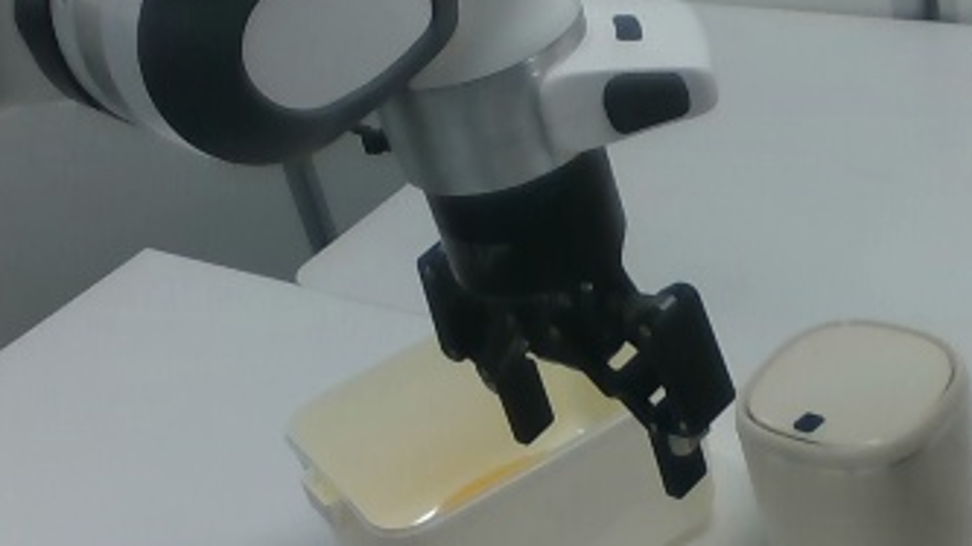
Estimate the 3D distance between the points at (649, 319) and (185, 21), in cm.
22.4
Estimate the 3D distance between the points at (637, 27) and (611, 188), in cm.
6.7
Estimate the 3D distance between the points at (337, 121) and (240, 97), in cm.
3.8
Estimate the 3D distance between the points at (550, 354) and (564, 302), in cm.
3.9
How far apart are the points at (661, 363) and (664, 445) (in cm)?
5.3
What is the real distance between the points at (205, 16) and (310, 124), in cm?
5.1
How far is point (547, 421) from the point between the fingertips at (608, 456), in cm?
4.3
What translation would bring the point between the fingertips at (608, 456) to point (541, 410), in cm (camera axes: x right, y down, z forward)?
-3.1, -2.0, 2.5
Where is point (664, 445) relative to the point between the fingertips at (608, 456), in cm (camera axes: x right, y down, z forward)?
2.3, -0.9, -5.4
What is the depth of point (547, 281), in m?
0.696
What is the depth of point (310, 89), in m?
0.573
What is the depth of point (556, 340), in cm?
72.7
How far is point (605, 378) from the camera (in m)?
0.725
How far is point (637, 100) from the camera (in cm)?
66.0
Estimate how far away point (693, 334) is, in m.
0.707
